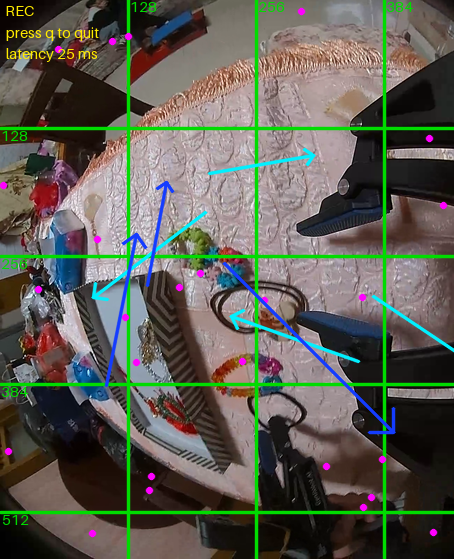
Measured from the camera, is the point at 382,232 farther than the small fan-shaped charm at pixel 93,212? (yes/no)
no
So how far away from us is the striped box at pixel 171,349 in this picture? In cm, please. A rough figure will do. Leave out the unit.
20
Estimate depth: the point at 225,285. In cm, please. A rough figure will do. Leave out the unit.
18
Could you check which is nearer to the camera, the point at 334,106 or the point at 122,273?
point at 334,106
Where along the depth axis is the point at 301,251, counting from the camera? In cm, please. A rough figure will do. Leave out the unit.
15
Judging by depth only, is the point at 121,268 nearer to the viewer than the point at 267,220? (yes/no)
no
